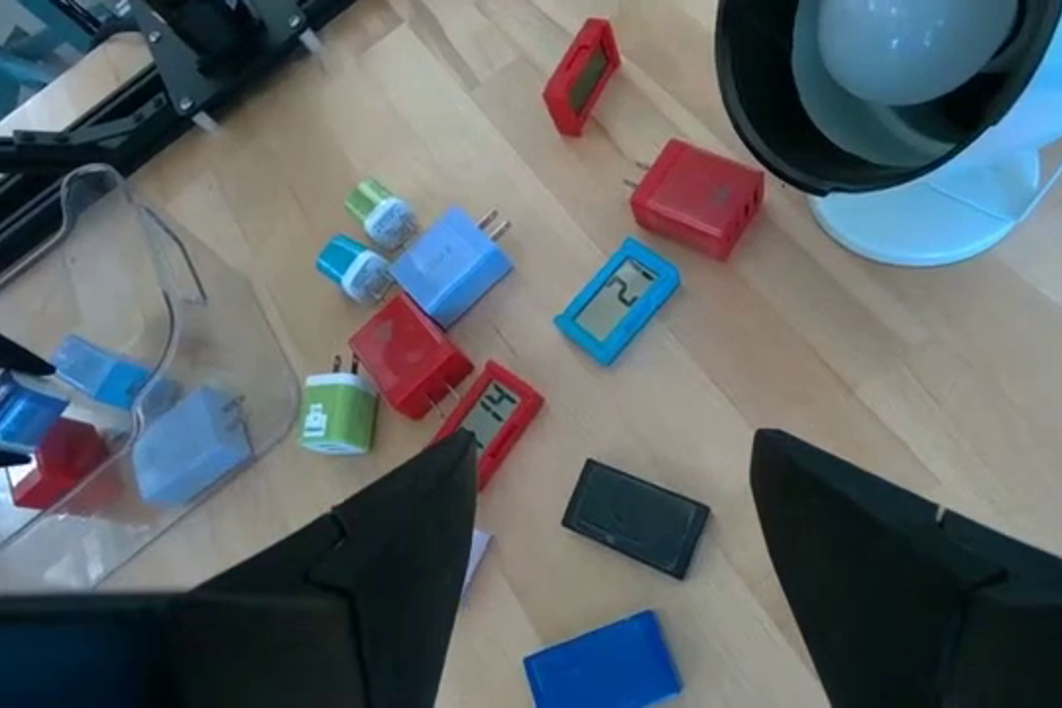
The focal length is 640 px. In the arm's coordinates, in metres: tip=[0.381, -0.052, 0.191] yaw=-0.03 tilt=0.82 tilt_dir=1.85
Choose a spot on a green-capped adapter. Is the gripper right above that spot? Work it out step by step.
Green-capped adapter: at (339, 417)
Where the gripper would land: (726, 563)
Offset right in the picture ≈ -0.192 m
Offset up in the picture ≈ 0.077 m
Picture right, in the arm's axes = (cos(yaw), sin(yaw)) = (cos(-0.03), sin(-0.03)) = (1.000, -0.030)
Picture up, in the arm's axes = (-sin(yaw), cos(yaw)) = (0.030, 1.000)
Move = offset right × picture right + offset up × picture up = -0.192 × (1.000, -0.030) + 0.077 × (0.030, 1.000) = (-0.190, 0.083) m
New position = tip + move = (0.381, -0.052) + (-0.190, 0.083) = (0.191, 0.031) m
Distance to move = √((-0.190)² + 0.083²) = 0.207 m
Lined up (within 0.02 m)? 0.207 ≥ 0.02, so no
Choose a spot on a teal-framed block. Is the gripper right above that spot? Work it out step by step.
Teal-framed block: at (618, 301)
Where the gripper would land: (726, 563)
Offset right in the picture ≈ -0.041 m
Offset up in the picture ≈ 0.133 m
Picture right, in the arm's axes = (cos(yaw), sin(yaw)) = (cos(-0.03), sin(-0.03)) = (1.000, -0.030)
Picture up, in the arm's axes = (-sin(yaw), cos(yaw)) = (0.030, 1.000)
Move = offset right × picture right + offset up × picture up = -0.041 × (1.000, -0.030) + 0.133 × (0.030, 1.000) = (-0.037, 0.134) m
New position = tip + move = (0.381, -0.052) + (-0.037, 0.134) = (0.344, 0.082) m
Distance to move = √((-0.037)² + 0.134²) = 0.139 m
Lined up (within 0.02 m)? 0.139 ≥ 0.02, so no
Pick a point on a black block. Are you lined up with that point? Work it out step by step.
Black block: at (638, 520)
Where the gripper would land: (726, 563)
Offset right in the picture ≈ -0.036 m
Offset up in the picture ≈ 0.019 m
Picture right, in the arm's axes = (cos(yaw), sin(yaw)) = (cos(-0.03), sin(-0.03)) = (1.000, -0.030)
Picture up, in the arm's axes = (-sin(yaw), cos(yaw)) = (0.030, 1.000)
Move = offset right × picture right + offset up × picture up = -0.036 × (1.000, -0.030) + 0.019 × (0.030, 1.000) = (-0.035, 0.020) m
New position = tip + move = (0.381, -0.052) + (-0.035, 0.020) = (0.346, -0.032) m
Distance to move = √((-0.035)² + 0.020²) = 0.040 m
Lined up (within 0.02 m)? 0.040 ≥ 0.02, so no
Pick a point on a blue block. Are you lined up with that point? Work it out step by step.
Blue block: at (604, 661)
Where the gripper would land: (726, 563)
Offset right in the picture ≈ -0.054 m
Offset up in the picture ≈ -0.041 m
Picture right, in the arm's axes = (cos(yaw), sin(yaw)) = (cos(-0.03), sin(-0.03)) = (1.000, -0.030)
Picture up, in the arm's axes = (-sin(yaw), cos(yaw)) = (0.030, 1.000)
Move = offset right × picture right + offset up × picture up = -0.054 × (1.000, -0.030) + (-0.041) × (0.030, 1.000) = (-0.055, -0.039) m
New position = tip + move = (0.381, -0.052) + (-0.055, -0.039) = (0.326, -0.091) m
Distance to move = √((-0.055)² + (-0.039)²) = 0.067 m
Lined up (within 0.02 m)? 0.067 ≥ 0.02, so no
